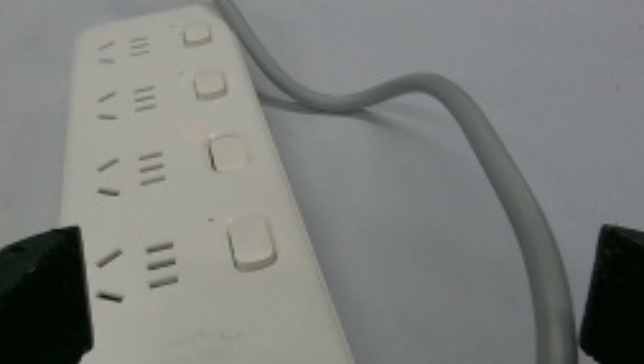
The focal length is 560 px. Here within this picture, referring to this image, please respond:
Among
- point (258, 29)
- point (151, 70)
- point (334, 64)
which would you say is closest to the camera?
point (151, 70)

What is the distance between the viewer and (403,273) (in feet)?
0.580

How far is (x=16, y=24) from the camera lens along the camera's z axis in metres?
0.322

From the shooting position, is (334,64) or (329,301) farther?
(334,64)

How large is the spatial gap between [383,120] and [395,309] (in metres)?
0.093

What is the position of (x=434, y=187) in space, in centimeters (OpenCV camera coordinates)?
(4.0, 0.2, 20.5)

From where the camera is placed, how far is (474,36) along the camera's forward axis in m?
0.281

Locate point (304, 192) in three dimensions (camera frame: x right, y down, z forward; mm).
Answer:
(-7, 4, 207)

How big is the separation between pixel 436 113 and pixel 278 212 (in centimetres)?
10.4

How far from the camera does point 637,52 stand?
262 millimetres

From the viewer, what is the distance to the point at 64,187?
0.174 m

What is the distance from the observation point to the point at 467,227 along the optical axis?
190 mm

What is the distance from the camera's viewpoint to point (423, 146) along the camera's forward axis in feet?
0.728

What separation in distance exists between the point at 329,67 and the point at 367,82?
22mm

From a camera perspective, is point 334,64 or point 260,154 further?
point 334,64

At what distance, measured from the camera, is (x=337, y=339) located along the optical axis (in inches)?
5.10
